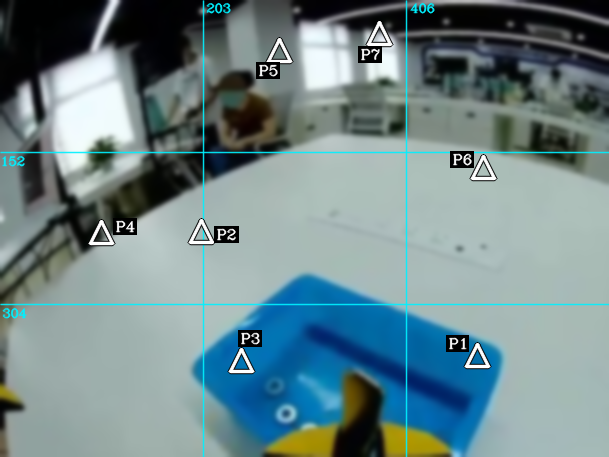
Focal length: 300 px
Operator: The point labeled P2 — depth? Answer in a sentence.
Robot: The point labeled P2 is at a depth of 50 centimeters.
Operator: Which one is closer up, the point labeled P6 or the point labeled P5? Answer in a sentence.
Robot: When the point labeled P6 and the point labeled P5 are compared by distance to the camera, the closer is the point labeled P6.
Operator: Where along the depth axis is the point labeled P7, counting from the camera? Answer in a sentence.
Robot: Relative to the camera, the point labeled P7 sits at a depth of 467 centimeters.
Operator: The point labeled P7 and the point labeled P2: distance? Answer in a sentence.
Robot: The distance of the point labeled P7 from the point labeled P2 is about 575 centimeters.
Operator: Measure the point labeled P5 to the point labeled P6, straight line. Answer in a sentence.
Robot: The Euclidean distance from the point labeled P5 to the point labeled P6 measures 385 centimeters.
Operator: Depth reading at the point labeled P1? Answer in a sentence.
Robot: From the lens, the point labeled P1 is about 15 centimeters away.
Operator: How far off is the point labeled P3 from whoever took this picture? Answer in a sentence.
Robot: The point labeled P3 appears at a camera distance of 20 centimeters.
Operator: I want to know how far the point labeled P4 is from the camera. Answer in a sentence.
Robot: The distance between the lens and the point labeled P4 is 158 centimeters.
